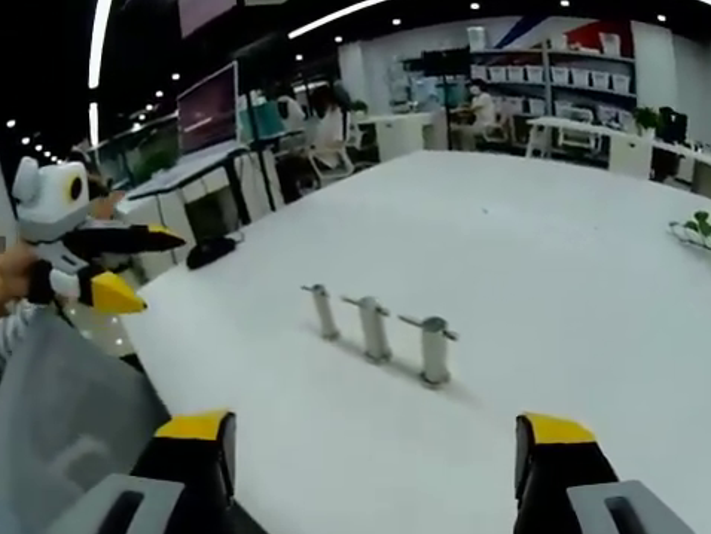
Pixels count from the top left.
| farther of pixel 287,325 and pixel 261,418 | pixel 287,325 |
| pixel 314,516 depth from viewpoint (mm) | 163 |
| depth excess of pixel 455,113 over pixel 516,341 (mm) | 3826 |
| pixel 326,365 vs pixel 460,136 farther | pixel 460,136 |
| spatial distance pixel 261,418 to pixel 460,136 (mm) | 4630 |
